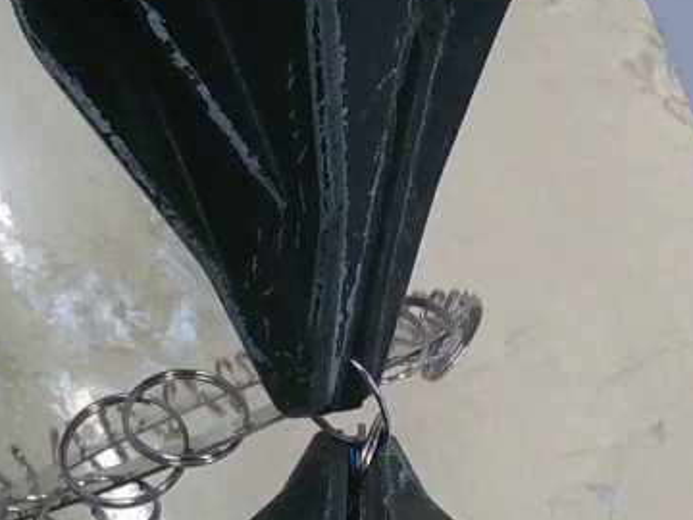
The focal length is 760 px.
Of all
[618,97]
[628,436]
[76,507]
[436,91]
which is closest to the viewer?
[436,91]

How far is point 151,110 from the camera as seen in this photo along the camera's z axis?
0.122m

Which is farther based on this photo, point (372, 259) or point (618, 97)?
point (618, 97)

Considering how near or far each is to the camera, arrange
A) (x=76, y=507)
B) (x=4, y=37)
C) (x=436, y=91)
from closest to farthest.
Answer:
(x=436, y=91)
(x=76, y=507)
(x=4, y=37)

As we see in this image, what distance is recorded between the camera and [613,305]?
53.0cm

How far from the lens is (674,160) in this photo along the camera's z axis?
59.9cm

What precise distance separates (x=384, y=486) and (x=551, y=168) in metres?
0.463

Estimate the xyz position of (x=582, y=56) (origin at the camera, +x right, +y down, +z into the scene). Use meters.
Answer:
(0.176, -0.150, 0.580)

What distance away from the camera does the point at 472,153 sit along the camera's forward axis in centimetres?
50.7

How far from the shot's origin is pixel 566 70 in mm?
569

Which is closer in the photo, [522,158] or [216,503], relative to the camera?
[216,503]

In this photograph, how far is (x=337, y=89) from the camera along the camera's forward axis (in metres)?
0.091

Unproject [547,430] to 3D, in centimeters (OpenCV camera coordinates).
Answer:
(13.0, 11.0, 47.6)

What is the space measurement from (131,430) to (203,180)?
27.1 centimetres

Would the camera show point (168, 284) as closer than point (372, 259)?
No

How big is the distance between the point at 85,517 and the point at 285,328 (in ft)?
0.924

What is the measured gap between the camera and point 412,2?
9.5 centimetres

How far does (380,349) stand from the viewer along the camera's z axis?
0.402 feet

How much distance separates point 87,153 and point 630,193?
383mm

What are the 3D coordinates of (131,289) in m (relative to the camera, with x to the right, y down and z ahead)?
(-0.108, 0.016, 0.384)

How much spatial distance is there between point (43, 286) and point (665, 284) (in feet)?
1.406

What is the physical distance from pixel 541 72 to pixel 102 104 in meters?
0.484

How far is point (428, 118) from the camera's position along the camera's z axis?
0.105m
